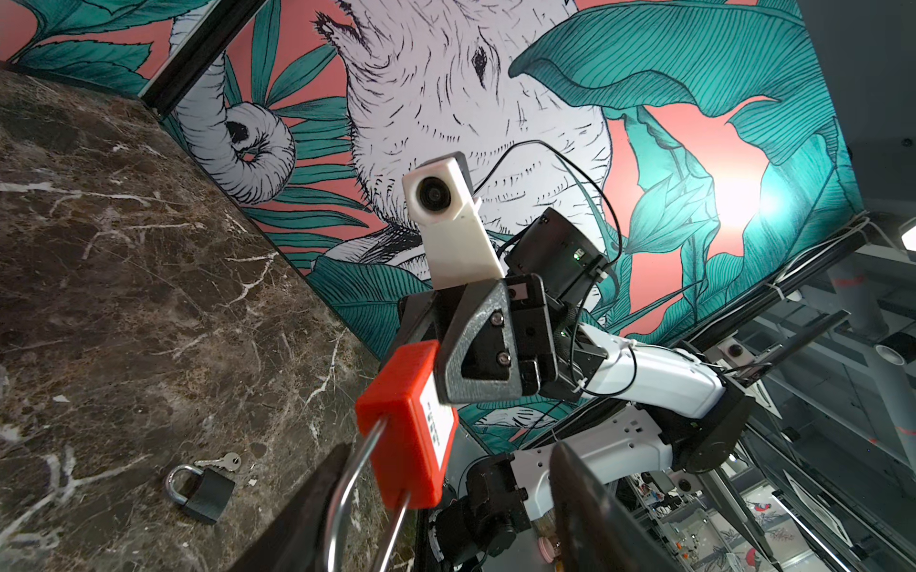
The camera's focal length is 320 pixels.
- Roughly where is the black padlock relative to the camera, in cm? Use x forward, y left, z up for the axes and give x, y, z.
= 26.0, 19.6, -17.2
- Assuming the axes x forward, y left, z up, what is the location of the small key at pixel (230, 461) in cm relative to the camera?
= 30.4, 20.6, -16.4
- I need the 3D location of the red lock in the camera's coordinate frame (x forward, y left, z up). What is it in cm?
= 10.2, 1.2, -5.2
